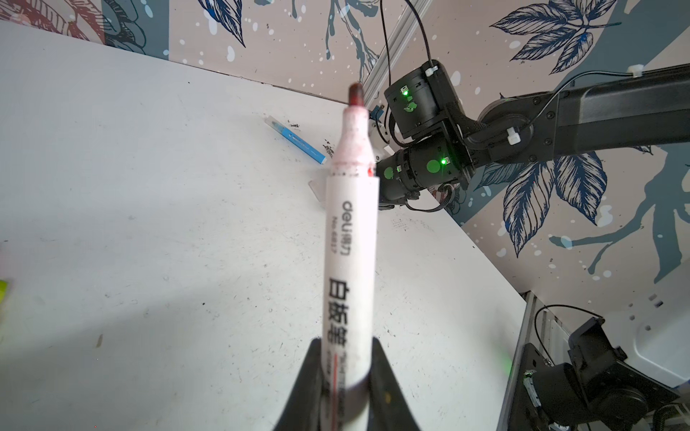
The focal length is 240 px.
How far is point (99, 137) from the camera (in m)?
0.269
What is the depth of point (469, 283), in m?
0.487
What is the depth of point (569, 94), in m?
0.214
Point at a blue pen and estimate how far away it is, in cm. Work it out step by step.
Location: (271, 121)
Edges: (266, 118), (324, 161)
Apparent size = sqrt((324 - 266)^2 + (161 - 118)^2) = 72 px
Real size: about 13.4 cm
Depth = focal length * real size / apparent size = 240 * 13.4 / 72 = 44.7 cm
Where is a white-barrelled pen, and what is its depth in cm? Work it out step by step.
Location: (353, 181)
Edges: (325, 256), (374, 258)
Apparent size = sqrt((374 - 325)^2 + (258 - 256)^2) = 49 px
Real size: about 1.4 cm
Depth = focal length * real size / apparent size = 240 * 1.4 / 49 = 6.9 cm
